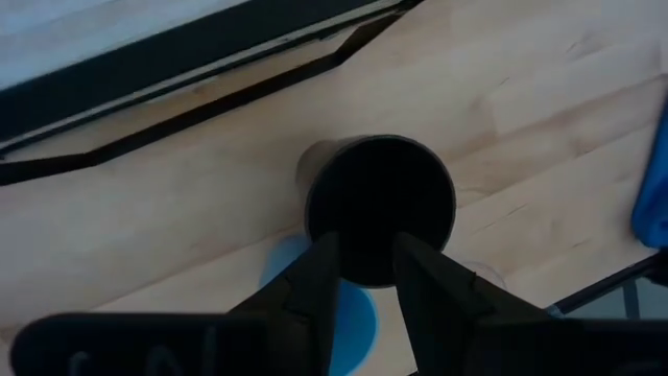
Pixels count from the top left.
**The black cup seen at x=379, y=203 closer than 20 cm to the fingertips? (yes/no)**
yes

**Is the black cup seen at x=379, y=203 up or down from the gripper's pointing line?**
down

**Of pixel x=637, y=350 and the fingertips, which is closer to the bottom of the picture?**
pixel x=637, y=350

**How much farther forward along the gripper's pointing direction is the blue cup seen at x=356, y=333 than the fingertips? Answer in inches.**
2.9 in

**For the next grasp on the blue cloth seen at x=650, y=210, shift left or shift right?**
right

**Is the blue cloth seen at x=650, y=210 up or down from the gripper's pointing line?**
down

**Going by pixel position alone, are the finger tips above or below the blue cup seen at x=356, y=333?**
above

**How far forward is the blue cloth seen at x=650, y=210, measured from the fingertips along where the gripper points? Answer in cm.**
23.0 cm

